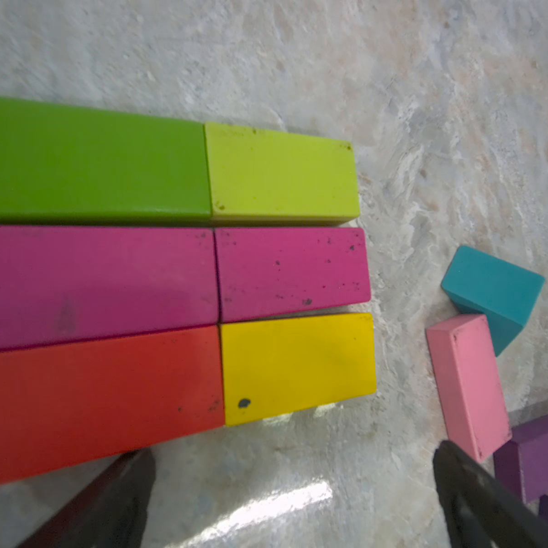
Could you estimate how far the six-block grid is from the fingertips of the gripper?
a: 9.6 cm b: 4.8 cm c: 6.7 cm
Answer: c: 6.7 cm
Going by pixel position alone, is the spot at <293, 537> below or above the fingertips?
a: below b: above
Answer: a: below
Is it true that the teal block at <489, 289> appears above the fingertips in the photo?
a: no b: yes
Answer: b: yes
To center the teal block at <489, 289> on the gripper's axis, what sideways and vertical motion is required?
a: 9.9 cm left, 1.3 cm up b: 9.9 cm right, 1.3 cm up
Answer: b: 9.9 cm right, 1.3 cm up
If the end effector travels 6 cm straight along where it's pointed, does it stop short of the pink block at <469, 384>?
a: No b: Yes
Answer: a: No
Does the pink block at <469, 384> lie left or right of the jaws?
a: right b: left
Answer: a: right
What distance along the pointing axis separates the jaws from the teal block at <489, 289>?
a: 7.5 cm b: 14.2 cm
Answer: a: 7.5 cm
